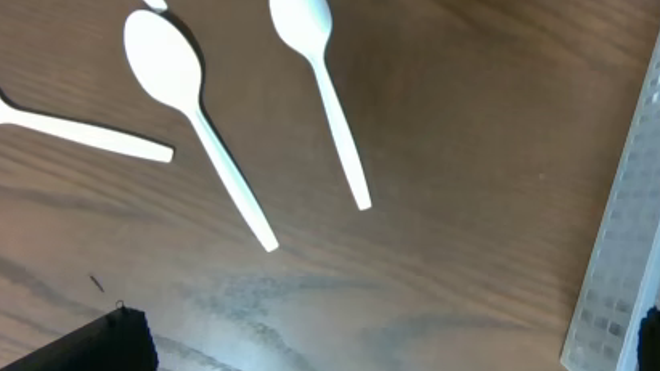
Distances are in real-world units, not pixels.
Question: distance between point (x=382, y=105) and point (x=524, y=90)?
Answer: approximately 3.8 inches

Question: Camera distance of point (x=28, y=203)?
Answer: approximately 13.4 inches

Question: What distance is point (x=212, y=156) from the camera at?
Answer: approximately 13.4 inches

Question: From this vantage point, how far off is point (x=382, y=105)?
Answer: approximately 13.4 inches

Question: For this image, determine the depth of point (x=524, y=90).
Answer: approximately 13.4 inches

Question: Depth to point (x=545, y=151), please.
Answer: approximately 13.4 inches

